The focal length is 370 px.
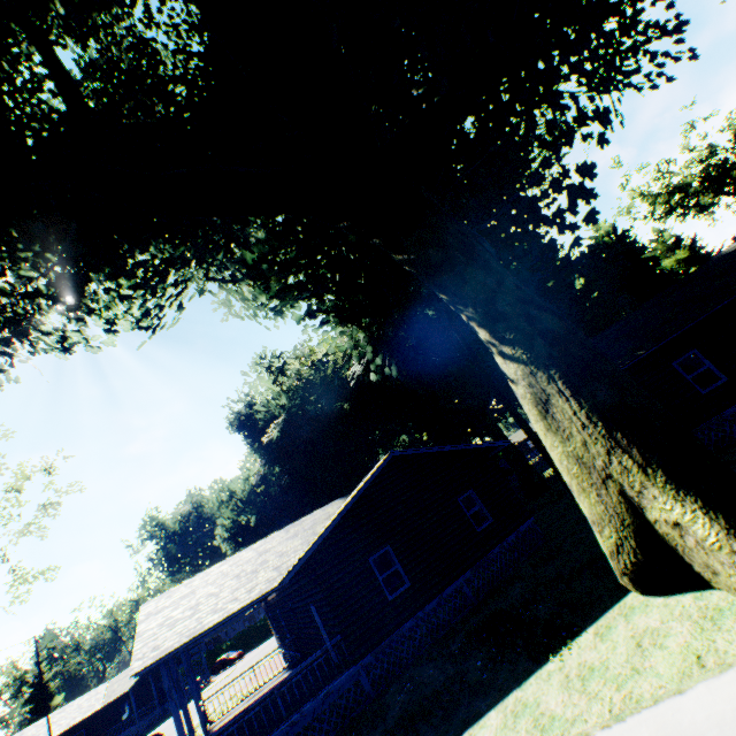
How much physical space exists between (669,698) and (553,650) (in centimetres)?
350

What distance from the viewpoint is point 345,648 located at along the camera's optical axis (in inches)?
491

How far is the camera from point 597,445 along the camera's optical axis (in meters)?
8.51

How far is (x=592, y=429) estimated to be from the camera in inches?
336

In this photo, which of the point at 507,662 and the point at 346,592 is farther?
the point at 346,592

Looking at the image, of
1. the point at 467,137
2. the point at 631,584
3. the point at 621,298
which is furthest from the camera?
the point at 621,298

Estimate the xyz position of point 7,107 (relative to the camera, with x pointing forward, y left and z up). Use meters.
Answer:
(11.12, 10.90, 7.87)

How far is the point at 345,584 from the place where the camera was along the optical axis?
1341 centimetres

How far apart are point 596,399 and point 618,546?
3.43m

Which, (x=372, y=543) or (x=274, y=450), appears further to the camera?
(x=274, y=450)

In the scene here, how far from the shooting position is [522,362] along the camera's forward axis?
978cm

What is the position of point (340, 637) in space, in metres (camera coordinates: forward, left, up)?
(12.53, 0.92, -9.18)

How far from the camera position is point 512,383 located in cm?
1052

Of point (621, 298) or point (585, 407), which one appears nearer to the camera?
point (585, 407)

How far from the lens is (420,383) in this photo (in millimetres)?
26062

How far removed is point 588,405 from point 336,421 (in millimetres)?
25457

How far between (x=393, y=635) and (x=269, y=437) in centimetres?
1793

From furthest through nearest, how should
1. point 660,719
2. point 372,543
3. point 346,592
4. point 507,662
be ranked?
point 372,543, point 346,592, point 507,662, point 660,719

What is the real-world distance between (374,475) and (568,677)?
924 centimetres

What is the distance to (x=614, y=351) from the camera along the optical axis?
664 inches

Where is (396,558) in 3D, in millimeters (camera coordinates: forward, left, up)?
(14469, -1108, -7483)

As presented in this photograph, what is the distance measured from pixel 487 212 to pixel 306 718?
21.6m

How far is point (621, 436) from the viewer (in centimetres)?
805
